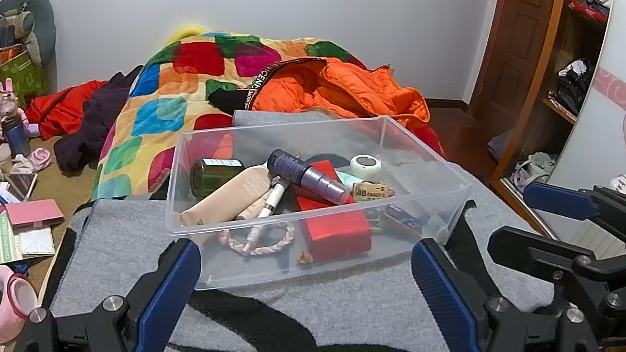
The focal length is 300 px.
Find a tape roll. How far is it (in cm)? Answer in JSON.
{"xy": [364, 167], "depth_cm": 35.3}
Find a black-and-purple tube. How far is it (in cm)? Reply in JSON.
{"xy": [283, 165], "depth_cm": 30.0}
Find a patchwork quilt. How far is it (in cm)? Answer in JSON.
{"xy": [167, 101], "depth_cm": 65.2}
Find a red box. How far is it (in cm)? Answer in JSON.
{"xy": [331, 237], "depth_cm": 22.1}
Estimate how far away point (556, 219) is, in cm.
103.7
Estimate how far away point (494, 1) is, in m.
1.777
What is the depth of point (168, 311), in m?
0.078
